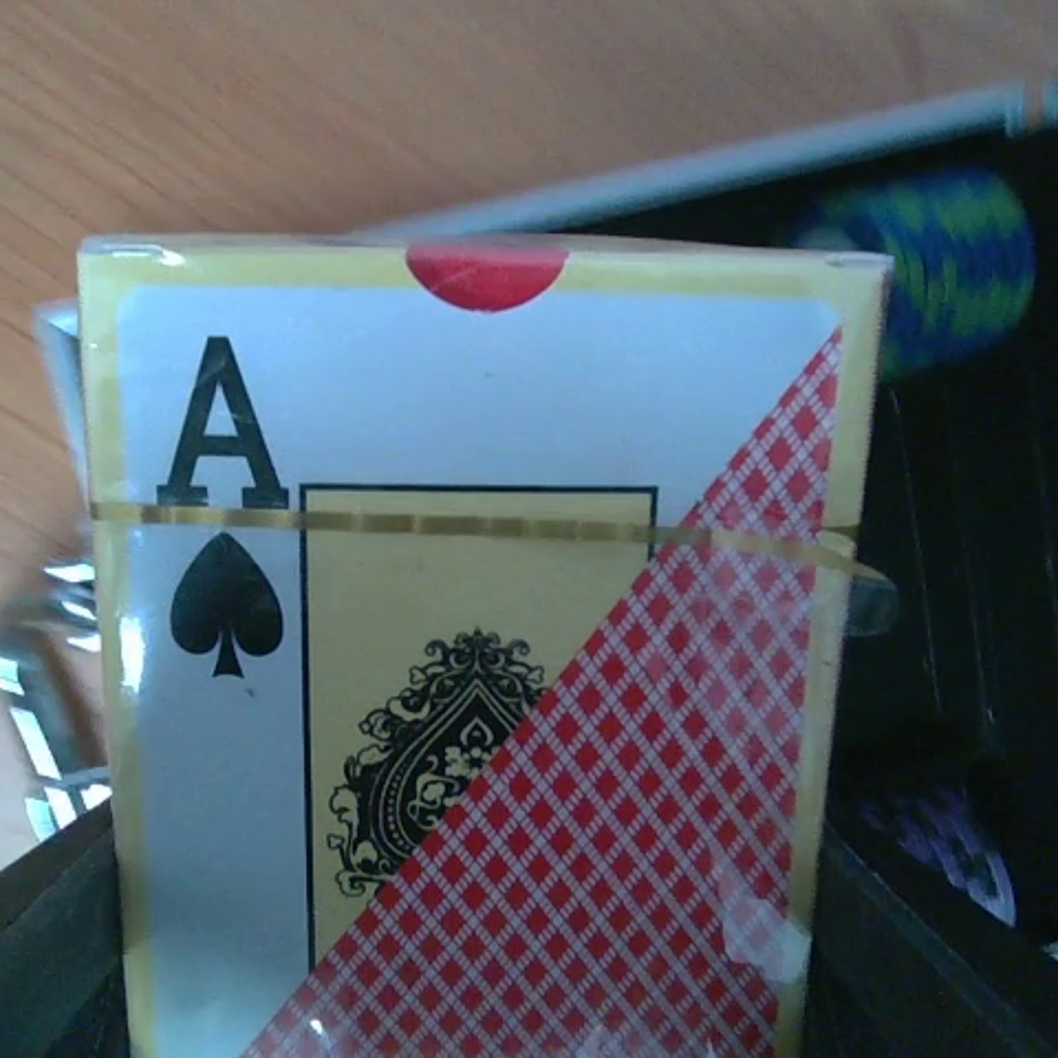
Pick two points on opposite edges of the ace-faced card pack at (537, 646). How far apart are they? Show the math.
Actual span ≈ 6.2 cm
Edges: (104, 646), (838, 646)
Span in pixels = 838 − 104 = 734 px
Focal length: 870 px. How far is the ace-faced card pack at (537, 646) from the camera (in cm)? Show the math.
Distance from the camera = focal length × actual span / span in pixels = 870 × 6.2 / 734 = 7.3 cm
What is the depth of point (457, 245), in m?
0.068
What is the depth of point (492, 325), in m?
0.068
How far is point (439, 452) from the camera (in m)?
0.070
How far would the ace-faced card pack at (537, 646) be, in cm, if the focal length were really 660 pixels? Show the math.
Distance from the camera = focal length × actual span / span in pixels = 660 × 6.2 / 734 = 5.6 cm
